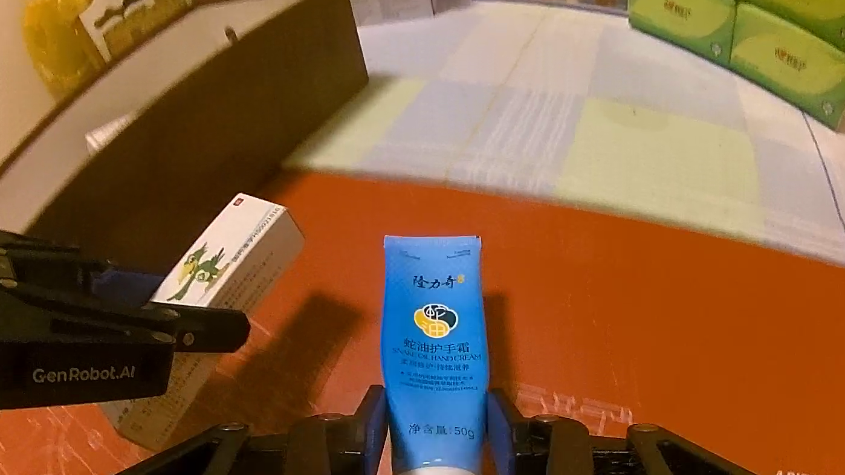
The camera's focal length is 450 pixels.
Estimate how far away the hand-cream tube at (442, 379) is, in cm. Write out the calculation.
Actual size: about 3.5 cm
Edge pixels: (382, 379), (489, 379)
Size in the image = 489 - 382 = 107 px
Distance from the camera = focal length * actual size / size in the image = 450 * 3.5 / 107 = 14.7 cm
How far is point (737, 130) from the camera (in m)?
0.30
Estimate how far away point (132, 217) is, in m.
0.24
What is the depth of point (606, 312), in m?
0.23
